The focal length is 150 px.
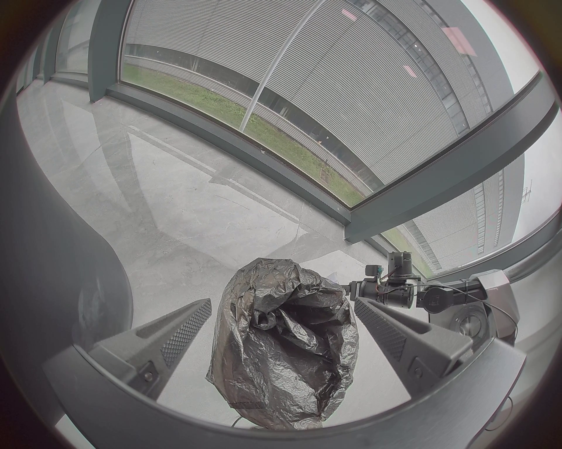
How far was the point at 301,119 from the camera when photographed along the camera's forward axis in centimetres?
43.2

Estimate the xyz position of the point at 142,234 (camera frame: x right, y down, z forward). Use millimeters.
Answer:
(-316, 20, 270)

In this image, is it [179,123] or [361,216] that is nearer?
[179,123]

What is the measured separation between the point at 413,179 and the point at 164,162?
0.811m

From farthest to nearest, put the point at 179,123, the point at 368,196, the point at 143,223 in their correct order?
the point at 368,196, the point at 179,123, the point at 143,223

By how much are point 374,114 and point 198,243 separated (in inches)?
24.51

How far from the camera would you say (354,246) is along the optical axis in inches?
25.90

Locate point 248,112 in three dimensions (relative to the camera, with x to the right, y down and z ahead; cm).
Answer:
(-11.0, -38.2, 43.2)

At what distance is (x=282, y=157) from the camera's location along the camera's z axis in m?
0.554

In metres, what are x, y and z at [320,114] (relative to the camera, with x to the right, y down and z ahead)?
(0.122, -0.349, 0.403)

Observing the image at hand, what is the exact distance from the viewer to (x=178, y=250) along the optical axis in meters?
0.312

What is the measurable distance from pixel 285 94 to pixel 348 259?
64.9cm

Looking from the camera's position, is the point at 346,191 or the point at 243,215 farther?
the point at 346,191

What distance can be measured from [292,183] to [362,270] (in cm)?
50.7

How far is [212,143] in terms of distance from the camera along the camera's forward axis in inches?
17.89

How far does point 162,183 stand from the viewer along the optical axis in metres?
0.331

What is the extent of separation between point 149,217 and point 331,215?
0.632 metres

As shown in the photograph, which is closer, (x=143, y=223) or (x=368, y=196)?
(x=143, y=223)

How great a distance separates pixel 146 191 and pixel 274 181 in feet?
1.334

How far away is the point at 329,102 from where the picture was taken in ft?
1.201

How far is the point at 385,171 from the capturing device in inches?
19.98

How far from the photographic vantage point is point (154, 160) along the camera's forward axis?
0.334m

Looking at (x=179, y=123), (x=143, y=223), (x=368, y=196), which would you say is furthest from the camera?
(x=368, y=196)
